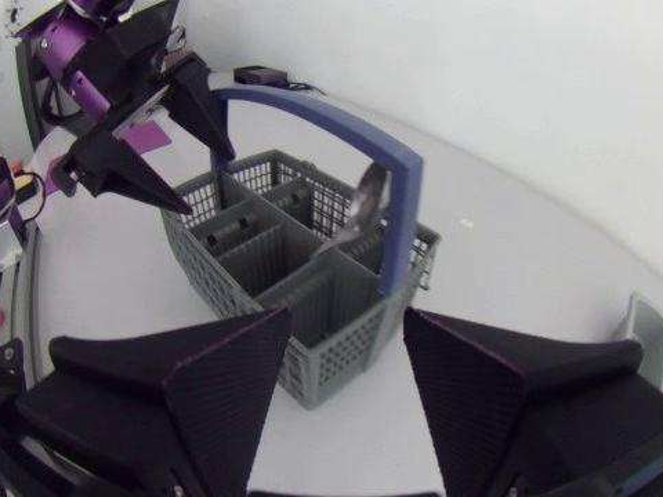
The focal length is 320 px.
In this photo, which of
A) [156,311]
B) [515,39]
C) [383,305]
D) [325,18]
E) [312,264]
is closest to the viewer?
[383,305]

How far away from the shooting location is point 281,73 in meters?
1.005

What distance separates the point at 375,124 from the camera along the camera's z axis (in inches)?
30.21

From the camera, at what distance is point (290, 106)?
0.582ft

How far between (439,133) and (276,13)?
0.853 meters

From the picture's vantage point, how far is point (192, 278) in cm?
28.9

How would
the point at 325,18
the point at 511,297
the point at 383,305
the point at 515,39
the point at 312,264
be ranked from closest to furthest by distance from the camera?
the point at 383,305, the point at 312,264, the point at 511,297, the point at 515,39, the point at 325,18

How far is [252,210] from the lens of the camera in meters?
0.289

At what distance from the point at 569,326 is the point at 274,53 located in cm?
132.5

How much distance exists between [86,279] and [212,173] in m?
0.241

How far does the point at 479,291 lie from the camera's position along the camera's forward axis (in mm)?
358

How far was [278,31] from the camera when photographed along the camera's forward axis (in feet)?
3.341

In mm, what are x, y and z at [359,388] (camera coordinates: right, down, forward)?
(24, 128, 265)

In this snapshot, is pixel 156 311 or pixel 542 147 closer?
pixel 156 311

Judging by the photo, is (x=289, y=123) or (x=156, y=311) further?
(x=289, y=123)

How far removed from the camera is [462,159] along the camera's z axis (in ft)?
2.126

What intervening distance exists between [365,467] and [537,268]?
364 millimetres

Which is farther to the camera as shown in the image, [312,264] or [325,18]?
[325,18]

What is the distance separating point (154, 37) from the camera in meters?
0.137

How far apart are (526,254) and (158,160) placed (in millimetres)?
709

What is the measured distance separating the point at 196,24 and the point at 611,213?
2.377m

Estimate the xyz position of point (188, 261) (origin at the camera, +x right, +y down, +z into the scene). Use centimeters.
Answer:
(-12.9, 1.3, 26.4)

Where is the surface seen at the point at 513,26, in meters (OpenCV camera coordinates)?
(0.372, -0.460, 0.449)
